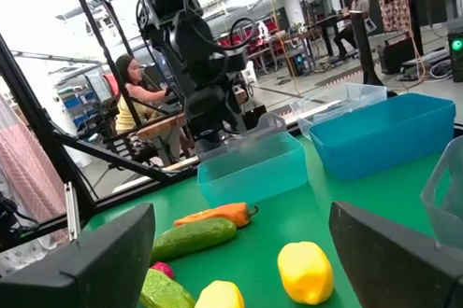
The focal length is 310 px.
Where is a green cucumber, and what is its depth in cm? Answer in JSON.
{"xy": [192, 237], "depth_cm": 45.2}
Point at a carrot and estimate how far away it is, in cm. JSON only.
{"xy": [233, 211], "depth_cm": 47.9}
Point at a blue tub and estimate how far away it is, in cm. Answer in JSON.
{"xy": [397, 131], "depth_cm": 46.4}
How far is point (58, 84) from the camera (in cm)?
447.9
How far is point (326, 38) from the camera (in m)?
4.530
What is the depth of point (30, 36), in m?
4.158
